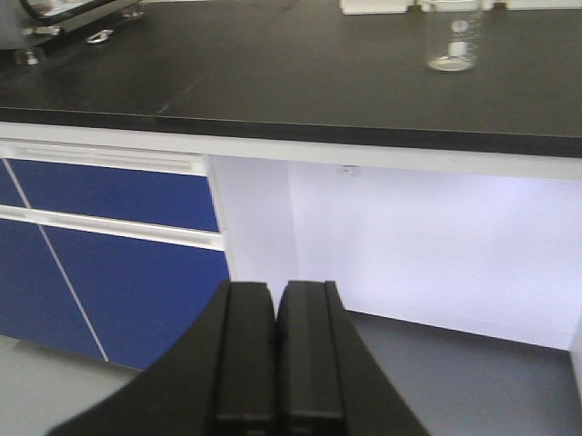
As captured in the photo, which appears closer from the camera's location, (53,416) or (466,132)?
(466,132)

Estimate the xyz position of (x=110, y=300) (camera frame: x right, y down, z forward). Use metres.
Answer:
(-0.359, 0.216, 0.955)

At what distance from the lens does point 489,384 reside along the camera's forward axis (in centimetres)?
110.4

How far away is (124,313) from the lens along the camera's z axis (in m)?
0.96

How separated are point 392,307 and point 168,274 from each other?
65.9cm

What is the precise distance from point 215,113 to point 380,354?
87.9 centimetres

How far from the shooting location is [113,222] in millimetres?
816

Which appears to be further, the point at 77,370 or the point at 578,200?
the point at 77,370

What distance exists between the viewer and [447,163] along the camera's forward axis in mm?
521

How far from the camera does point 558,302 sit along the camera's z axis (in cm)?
103.8

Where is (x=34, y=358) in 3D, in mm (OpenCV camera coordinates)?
(-715, 466, 1313)

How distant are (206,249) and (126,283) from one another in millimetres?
240

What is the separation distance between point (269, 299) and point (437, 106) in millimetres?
494

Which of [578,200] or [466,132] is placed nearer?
[466,132]

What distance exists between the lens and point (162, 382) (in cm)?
7.4

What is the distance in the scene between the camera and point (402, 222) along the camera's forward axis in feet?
3.48

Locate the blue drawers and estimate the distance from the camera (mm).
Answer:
(110, 273), 904 mm

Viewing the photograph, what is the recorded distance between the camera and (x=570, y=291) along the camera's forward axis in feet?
3.30
